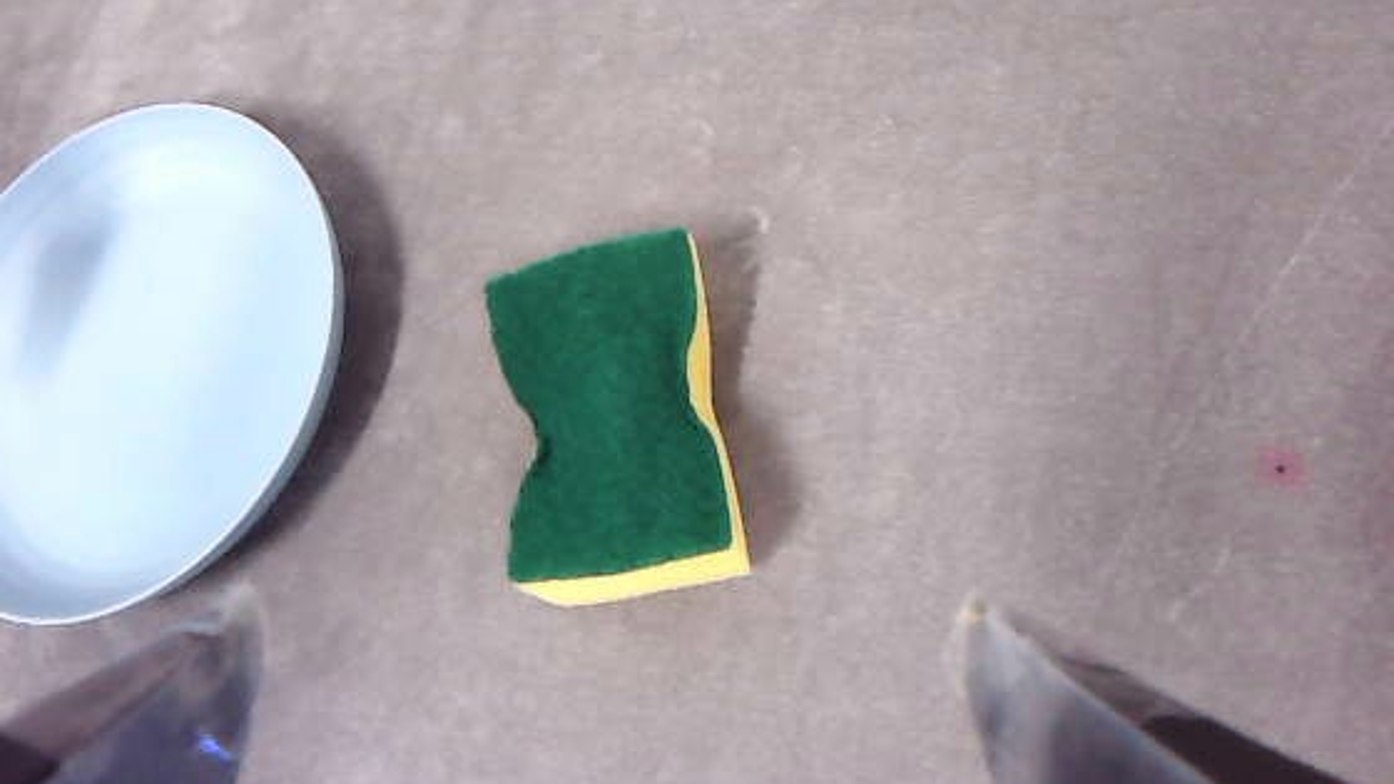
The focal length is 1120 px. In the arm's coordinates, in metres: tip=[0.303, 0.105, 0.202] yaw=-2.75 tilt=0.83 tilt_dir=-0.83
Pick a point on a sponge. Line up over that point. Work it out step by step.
Sponge: pixel (628, 511)
Going straight down, the gripper lands at: (856, 770)
Offset right in the image ≈ -0.051 m
Offset up in the image ≈ 0.064 m
Image right, in the arm's axes = (cos(yaw), sin(yaw)) = (cos(-2.75), sin(-2.75)) = (-0.924, -0.382)
Image up, in the arm's axes = (-sin(yaw), cos(yaw)) = (0.382, -0.924)
Move = offset right × image right + offset up × image up = -0.051 × (-0.924, -0.382) + 0.064 × (0.382, -0.924) = (0.072, -0.040) m
New position = tip + move = (0.303, 0.105) + (0.072, -0.040) = (0.375, 0.065) m
Distance to move = √(0.072² + (-0.040)²) = 0.082 m
Already lined up (within 0.02 m)? 0.082 ≥ 0.02, so no
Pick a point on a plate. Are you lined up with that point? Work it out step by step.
Plate: pixel (125, 362)
Going straight down, the gripper lands at: (856, 770)
Offset right in the image ≈ -0.267 m
Offset up in the image ≈ 0.153 m
Image right, in the arm's axes = (cos(yaw), sin(yaw)) = (cos(-2.75), sin(-2.75)) = (-0.924, -0.382)
Image up, in the arm's axes = (-sin(yaw), cos(yaw)) = (0.382, -0.924)
Move = offset right × image right + offset up × image up = -0.267 × (-0.924, -0.382) + 0.153 × (0.382, -0.924) = (0.305, -0.039) m
New position = tip + move = (0.303, 0.105) + (0.305, -0.039) = (0.608, 0.066) m
Distance to move = √(0.305² + (-0.039)²) = 0.307 m
Lined up (within 0.02 m)? 0.307 ≥ 0.02, so no
